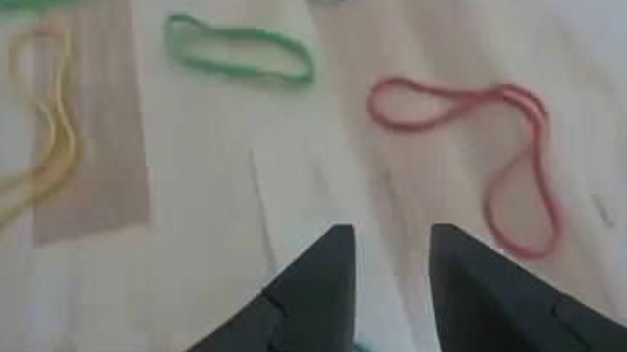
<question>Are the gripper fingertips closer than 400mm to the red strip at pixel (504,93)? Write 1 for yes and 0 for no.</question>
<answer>1</answer>
